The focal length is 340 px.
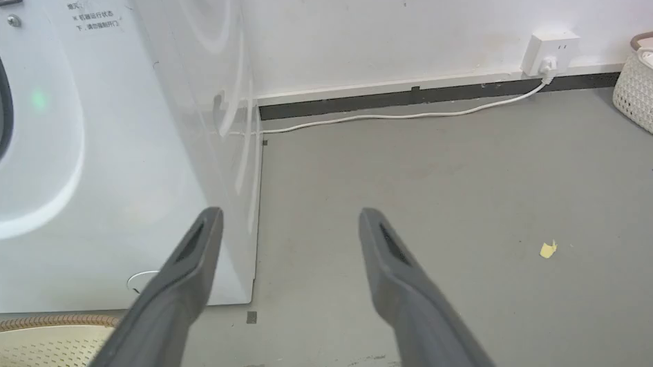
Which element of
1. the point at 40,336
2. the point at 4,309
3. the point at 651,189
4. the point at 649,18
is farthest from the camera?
the point at 649,18

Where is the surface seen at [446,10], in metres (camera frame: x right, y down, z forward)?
(0.254, -0.368, 0.808)

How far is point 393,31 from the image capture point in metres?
0.818

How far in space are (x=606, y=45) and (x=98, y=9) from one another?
1.096 meters

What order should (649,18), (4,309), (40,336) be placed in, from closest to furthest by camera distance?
(40,336) → (4,309) → (649,18)

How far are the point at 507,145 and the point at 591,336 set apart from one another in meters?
0.454

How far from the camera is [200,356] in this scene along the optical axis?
1.622ft

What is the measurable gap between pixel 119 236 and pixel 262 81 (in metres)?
0.567

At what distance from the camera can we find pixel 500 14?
2.727ft

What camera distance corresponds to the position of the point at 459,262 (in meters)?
0.627

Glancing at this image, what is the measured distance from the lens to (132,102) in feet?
0.908

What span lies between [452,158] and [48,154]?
29.93 inches

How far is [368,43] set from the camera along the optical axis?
0.827m

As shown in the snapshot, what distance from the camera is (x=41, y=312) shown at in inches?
19.36

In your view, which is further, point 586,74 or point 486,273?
point 586,74

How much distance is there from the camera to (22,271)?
403 millimetres

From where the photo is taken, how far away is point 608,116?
93.2 cm

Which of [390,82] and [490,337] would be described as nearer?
[490,337]

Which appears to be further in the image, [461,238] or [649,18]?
[649,18]

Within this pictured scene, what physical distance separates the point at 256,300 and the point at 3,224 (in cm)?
37.7

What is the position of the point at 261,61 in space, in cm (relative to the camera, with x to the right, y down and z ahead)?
(-15.4, -28.2, 81.6)

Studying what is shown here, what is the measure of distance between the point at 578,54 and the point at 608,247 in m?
0.510

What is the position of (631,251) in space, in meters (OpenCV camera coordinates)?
(0.541, 0.123, 0.643)
